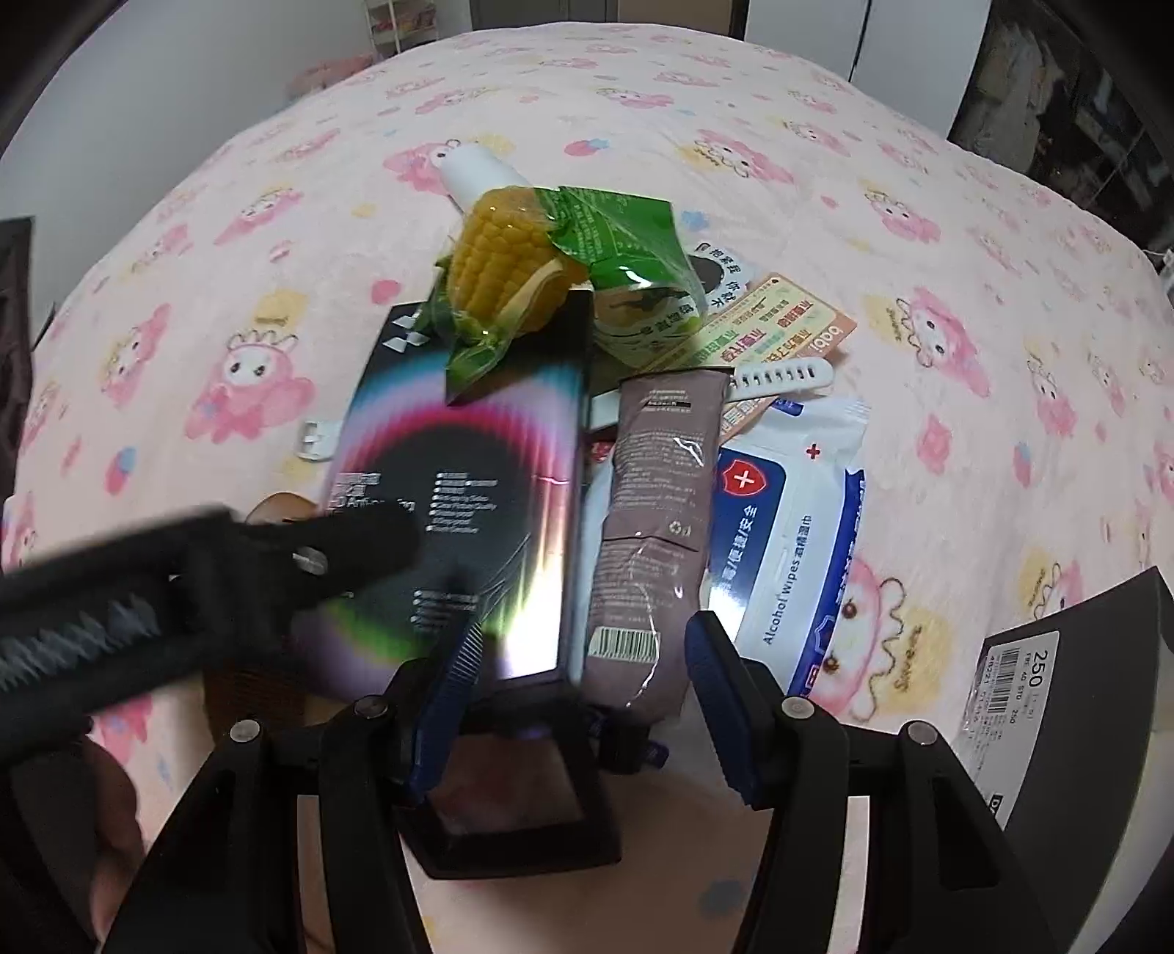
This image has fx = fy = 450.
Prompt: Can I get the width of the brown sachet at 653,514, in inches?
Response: 1.3

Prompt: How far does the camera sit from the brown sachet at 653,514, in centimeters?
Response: 13.9

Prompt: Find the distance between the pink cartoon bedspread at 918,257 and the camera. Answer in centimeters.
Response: 23.0

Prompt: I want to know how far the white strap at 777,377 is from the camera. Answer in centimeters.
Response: 18.0

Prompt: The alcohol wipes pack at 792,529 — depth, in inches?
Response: 5.8

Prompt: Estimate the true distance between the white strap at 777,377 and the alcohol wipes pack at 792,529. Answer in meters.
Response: 0.072

